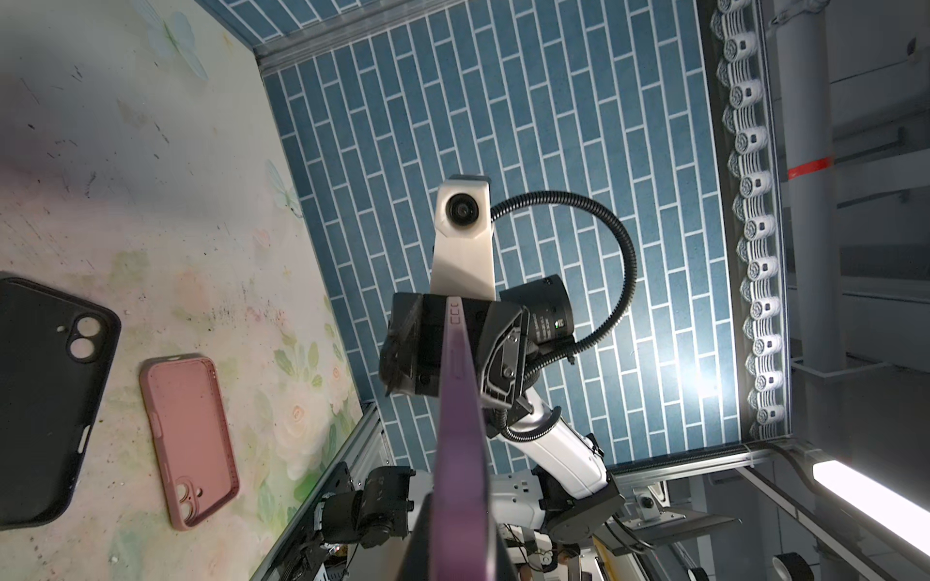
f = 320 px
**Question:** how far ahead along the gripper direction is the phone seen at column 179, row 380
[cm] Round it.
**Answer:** 21

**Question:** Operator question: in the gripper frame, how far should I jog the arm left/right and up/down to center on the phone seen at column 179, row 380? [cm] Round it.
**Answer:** left by 28 and down by 11

